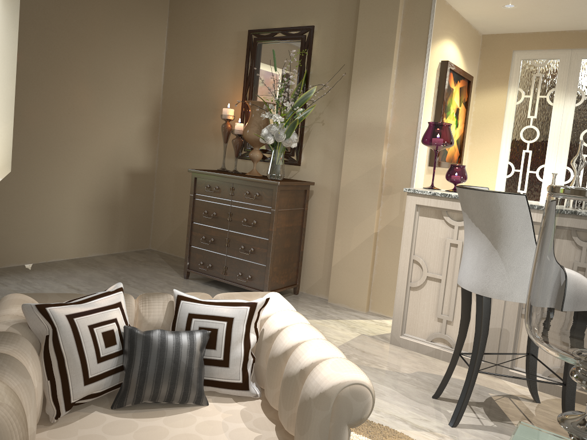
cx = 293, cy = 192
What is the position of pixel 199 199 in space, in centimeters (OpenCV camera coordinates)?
(-68, 5, 365)

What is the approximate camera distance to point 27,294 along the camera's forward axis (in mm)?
1379

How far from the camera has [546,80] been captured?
3.75 m

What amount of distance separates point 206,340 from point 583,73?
3.48m

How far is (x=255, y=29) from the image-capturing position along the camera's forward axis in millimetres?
3861

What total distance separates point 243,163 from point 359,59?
1.23 m

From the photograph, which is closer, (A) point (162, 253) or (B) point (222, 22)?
(B) point (222, 22)

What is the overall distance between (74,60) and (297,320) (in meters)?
3.20

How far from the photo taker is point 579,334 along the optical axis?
79 cm

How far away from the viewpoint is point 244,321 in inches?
54.0

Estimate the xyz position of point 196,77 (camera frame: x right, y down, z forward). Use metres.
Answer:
(-0.82, -0.97, 4.27)

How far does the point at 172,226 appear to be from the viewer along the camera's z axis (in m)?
4.46

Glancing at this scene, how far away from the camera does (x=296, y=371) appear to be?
3.91ft

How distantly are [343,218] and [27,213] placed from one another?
226 centimetres

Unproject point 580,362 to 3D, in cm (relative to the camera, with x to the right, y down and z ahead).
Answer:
(45, 27, 80)

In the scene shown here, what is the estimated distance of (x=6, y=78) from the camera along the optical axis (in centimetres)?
354

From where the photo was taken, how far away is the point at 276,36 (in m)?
3.75

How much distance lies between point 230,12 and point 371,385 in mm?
3546

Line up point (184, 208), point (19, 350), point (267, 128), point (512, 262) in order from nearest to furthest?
point (19, 350) → point (512, 262) → point (267, 128) → point (184, 208)

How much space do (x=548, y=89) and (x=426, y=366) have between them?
7.76 feet

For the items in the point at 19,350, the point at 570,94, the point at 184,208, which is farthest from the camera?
the point at 184,208

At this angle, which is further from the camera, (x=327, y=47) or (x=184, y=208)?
(x=184, y=208)

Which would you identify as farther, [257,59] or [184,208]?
[184,208]
